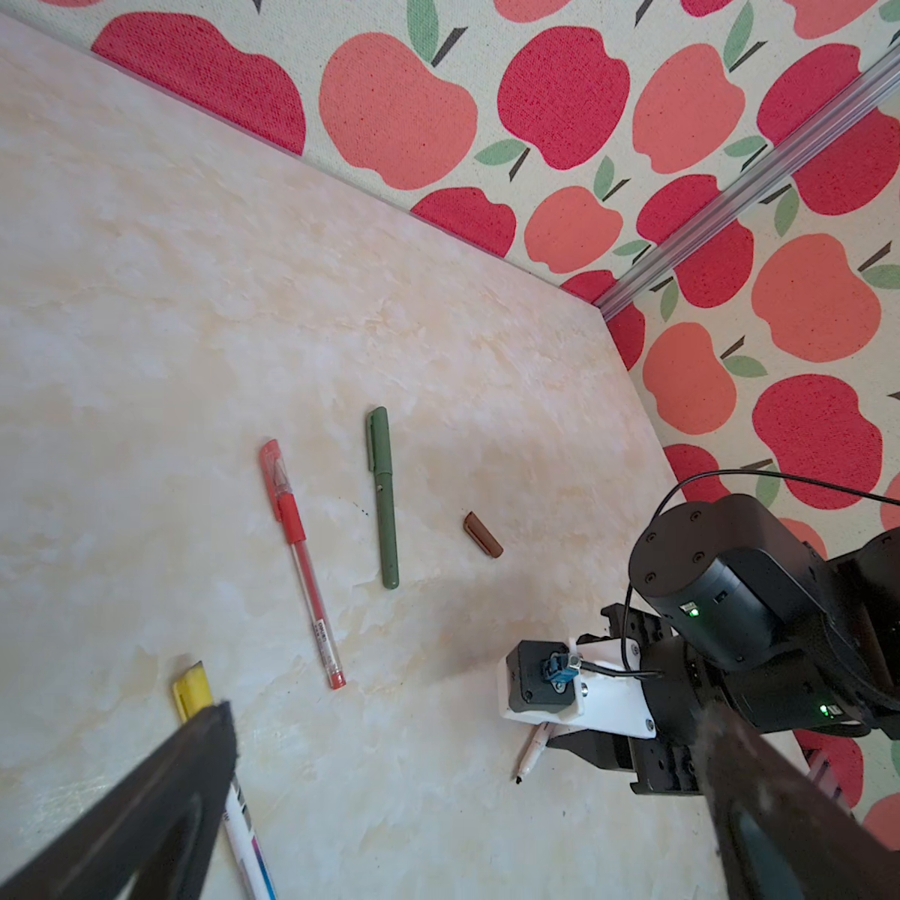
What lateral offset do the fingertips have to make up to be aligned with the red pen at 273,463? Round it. Left 0.12 m
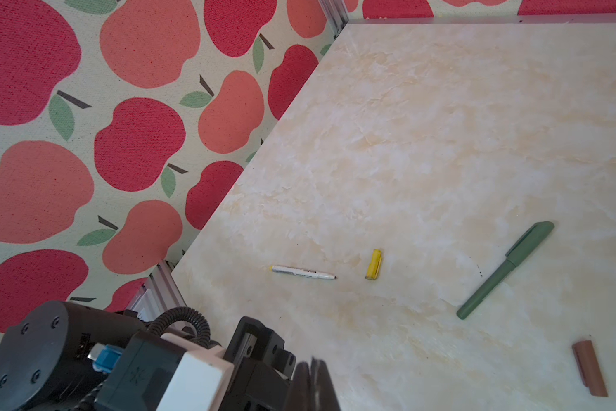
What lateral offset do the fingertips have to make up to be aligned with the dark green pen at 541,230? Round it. Right 0.26 m
